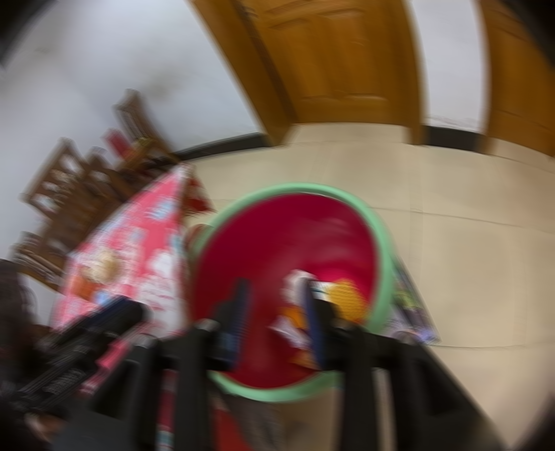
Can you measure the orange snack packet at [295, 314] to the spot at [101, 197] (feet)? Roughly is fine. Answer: ~4ft.
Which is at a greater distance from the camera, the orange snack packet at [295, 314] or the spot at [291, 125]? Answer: The spot at [291, 125].
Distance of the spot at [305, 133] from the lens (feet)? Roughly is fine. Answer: ~4ft.
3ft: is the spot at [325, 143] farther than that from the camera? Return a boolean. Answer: True
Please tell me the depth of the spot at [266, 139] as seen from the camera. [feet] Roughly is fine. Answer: ~4ft.
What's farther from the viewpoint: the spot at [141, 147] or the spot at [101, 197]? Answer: The spot at [141, 147].
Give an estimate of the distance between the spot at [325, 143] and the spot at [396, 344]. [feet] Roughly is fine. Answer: ~4ft.
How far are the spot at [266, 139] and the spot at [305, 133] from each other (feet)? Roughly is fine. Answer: ~1ft.
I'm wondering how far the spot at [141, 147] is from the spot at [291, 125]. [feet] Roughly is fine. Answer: ~4ft.
